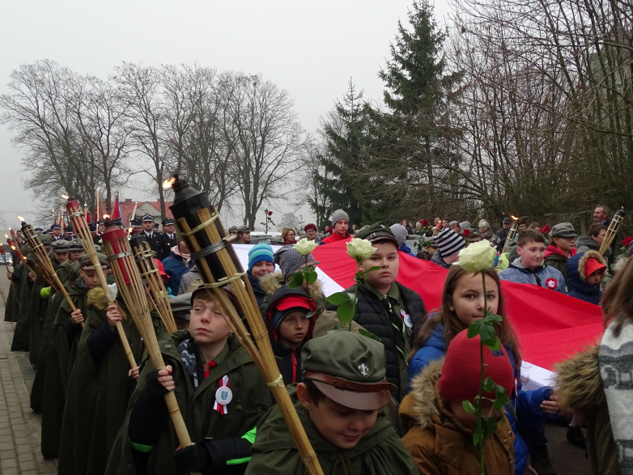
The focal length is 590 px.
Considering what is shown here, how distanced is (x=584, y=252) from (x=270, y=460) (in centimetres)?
549

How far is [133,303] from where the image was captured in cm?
356

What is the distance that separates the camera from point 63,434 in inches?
197

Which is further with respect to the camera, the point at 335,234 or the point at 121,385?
the point at 335,234

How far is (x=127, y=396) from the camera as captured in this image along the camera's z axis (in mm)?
4754

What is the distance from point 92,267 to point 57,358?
1174 millimetres

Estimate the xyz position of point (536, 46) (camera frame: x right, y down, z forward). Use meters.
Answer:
(4.45, -3.87, 11.82)

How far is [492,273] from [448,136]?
1722 centimetres

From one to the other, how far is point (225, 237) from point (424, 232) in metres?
14.9

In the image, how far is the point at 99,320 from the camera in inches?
195

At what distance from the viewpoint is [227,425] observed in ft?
9.33

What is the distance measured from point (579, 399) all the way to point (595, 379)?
79 mm

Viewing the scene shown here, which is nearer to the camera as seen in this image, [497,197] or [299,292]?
[299,292]

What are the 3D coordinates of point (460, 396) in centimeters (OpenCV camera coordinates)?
(54, 59, 218)

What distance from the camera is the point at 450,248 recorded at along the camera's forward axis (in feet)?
21.2

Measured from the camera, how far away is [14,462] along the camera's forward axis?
5987 mm

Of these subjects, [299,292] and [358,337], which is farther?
[299,292]

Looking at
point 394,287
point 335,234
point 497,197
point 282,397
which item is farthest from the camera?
point 497,197

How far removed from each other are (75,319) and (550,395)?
14.4 feet

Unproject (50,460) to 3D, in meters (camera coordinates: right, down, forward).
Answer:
(-2.64, 2.21, 6.01)

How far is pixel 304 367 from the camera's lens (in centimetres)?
196

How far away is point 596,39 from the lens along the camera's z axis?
10.9 meters

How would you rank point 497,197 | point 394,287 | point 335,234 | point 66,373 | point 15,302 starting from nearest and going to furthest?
point 394,287
point 66,373
point 335,234
point 15,302
point 497,197
